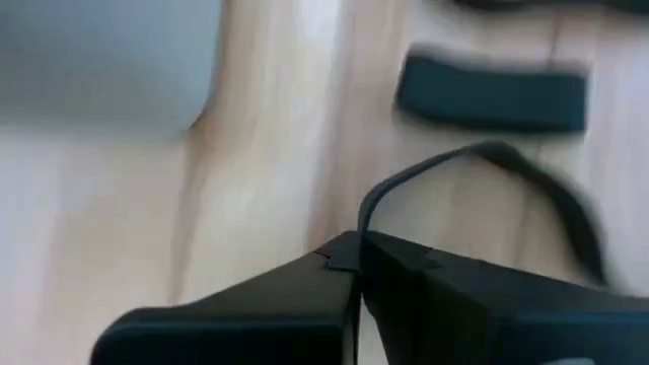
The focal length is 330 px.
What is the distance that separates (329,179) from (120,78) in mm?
85

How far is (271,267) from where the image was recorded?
11.6 cm

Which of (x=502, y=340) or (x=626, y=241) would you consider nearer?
(x=502, y=340)

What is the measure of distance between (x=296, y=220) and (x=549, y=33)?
0.108 m

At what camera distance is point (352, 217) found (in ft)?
0.380

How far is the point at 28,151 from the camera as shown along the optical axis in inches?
4.91

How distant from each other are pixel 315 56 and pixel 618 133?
106 millimetres

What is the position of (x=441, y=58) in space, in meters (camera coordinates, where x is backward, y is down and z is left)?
(-0.111, -0.044, -0.039)

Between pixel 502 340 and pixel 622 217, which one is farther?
pixel 622 217

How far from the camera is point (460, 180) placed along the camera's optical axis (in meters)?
0.109

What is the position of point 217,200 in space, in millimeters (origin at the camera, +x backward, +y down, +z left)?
(-119, 5, 40)

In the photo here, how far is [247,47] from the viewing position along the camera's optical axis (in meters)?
0.118

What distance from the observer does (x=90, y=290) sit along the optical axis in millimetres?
123

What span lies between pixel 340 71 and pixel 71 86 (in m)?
0.100

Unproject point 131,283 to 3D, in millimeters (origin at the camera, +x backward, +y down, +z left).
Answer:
(-121, 36, 73)

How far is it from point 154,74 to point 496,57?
0.396 ft

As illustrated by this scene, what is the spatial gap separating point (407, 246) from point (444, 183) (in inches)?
1.54

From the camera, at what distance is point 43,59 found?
122mm

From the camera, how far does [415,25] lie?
0.114m

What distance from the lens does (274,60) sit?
4.64 inches
